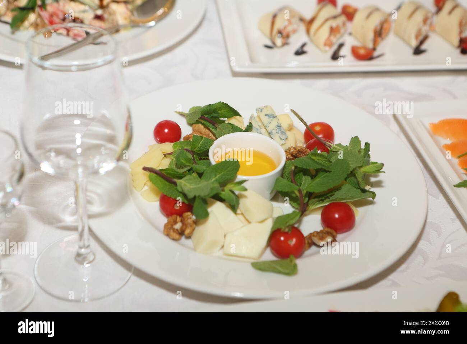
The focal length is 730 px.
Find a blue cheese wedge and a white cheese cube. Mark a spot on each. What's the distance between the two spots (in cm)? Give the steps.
Blue cheese wedge: at (272, 124), depth ~ 67.4 cm
White cheese cube: at (248, 240), depth ~ 57.1 cm
Offset across the image ~ 10.1 cm
Depth offset = 67.4 - 57.1 = 10.3 cm
Straight-line distance = sqrt(offset across the image**2 + depth offset**2) = sqrt(10.1**2 + 10.3**2) = 14.4 cm
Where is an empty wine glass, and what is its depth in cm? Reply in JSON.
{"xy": [76, 147], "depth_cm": 51.4}
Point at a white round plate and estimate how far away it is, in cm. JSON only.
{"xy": [314, 267], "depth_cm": 55.4}
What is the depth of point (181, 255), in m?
0.559
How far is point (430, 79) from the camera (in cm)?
83.2
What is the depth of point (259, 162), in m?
0.660
